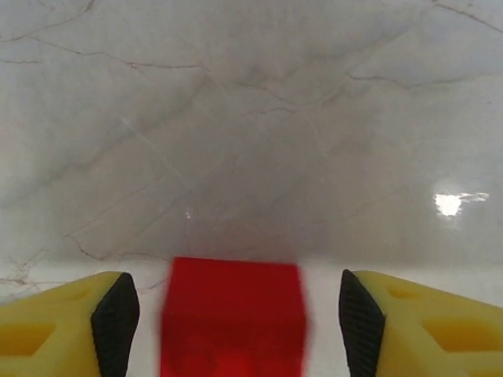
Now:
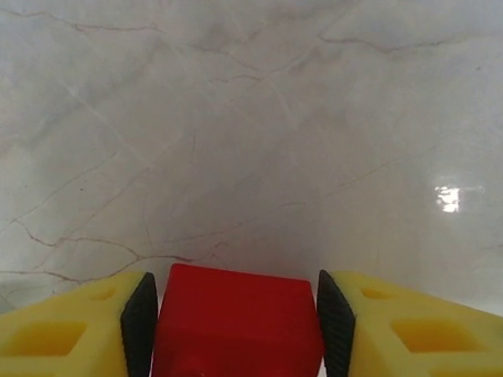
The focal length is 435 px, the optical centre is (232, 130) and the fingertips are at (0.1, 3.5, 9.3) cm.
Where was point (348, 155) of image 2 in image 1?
[371, 179]
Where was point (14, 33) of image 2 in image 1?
[75, 70]
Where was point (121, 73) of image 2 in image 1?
[170, 105]
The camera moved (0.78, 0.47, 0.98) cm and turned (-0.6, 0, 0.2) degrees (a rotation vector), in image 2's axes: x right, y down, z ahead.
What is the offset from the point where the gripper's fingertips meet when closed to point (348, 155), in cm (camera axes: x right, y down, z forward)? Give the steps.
Match in image 1: (371, 179)
Lens distortion: small
With the camera's turn undone = (371, 179) rotated by (0.6, 0, -0.2) degrees = (371, 174)
Disparity in x = 371 - 348 = 23 px
Pixels from centre = 371 - 232 = 139 px
Depth = (focal length × move right - pixels from centre × move ahead) / disparity = (435 × 0.78 - 139 × 0.98) / 23 = (339.3 - 136.22) / 23 = 203.08 / 23 = 8.8 cm
Right of the camera = (x - centre x) × depth / focal length = (348 - 232) × 8.8 / 435 = 2.3 cm
Down from the camera = (y - centre y) × depth / focal length = (155 - 130) × 8.8 / 435 = 0.5 cm
From the fingertips = (right, down, depth) - fingertips = (2.3, 0.5, 8.8) - (0.1, 3.5, 9.3) = (2.2, -3.0, -0.5) cm
Between the fingers? no
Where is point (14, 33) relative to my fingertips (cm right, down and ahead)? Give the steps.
Match in image 1: (75, 70)
Lens distortion: small
With the camera's turn undone = (75, 70) rotated by (0.6, 0, -0.2) degrees = (75, 66)
Disparity in x = 75 - 14 = 61 px
Pixels from centre = 75 - 232 = -157 px
Depth = (focal length × move right - pixels from centre × move ahead) / disparity = (435 × 0.78 - (-157) × 0.98) / 61 = (339.3 - (-153.86)) / 61 = 493.16 / 61 = 8.1 cm
Right of the camera = (x - centre x) × depth / focal length = (14 - 232) × 8.1 / 435 = -4.1 cm
Down from the camera = (y - centre y) × depth / focal length = (33 - 130) × 8.1 / 435 = -1.8 cm
From the fingertips = (right, down, depth) - fingertips = (-4.1, -1.8, 8.1) - (0.1, 3.5, 9.3) = (-4.2, -5.3, -1.2) cm
Between the fingers? no
